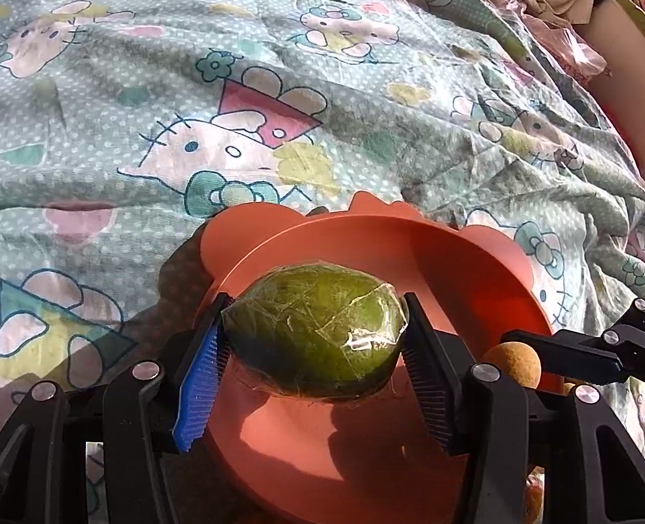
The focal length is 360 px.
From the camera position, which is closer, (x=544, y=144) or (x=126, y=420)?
(x=126, y=420)

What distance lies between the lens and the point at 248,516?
0.362ft

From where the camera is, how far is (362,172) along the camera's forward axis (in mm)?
199

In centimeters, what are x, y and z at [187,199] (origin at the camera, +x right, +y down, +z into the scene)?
(-5.9, -2.6, 14.7)

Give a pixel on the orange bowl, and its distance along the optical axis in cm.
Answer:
(373, 445), 13.4 cm

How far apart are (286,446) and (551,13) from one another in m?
1.768

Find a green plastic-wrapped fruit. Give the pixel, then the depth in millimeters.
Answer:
(314, 333), 92 millimeters

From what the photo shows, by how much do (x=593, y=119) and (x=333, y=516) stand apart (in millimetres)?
453

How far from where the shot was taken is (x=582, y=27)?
3.576ft

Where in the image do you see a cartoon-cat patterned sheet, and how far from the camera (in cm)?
(137,104), 16.0 cm

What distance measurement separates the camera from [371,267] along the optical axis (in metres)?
0.165

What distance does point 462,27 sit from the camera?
34.0 cm

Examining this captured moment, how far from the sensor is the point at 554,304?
7.22 inches

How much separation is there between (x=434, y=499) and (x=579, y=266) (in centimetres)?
18.9

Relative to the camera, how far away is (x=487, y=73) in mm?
276

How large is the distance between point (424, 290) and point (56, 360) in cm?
16.9

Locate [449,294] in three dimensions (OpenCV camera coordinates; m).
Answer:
(0.063, 0.017, 0.173)

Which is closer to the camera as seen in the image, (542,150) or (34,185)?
(34,185)

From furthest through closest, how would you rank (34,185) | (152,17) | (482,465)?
(152,17) > (34,185) > (482,465)

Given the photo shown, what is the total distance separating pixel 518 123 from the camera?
253 mm
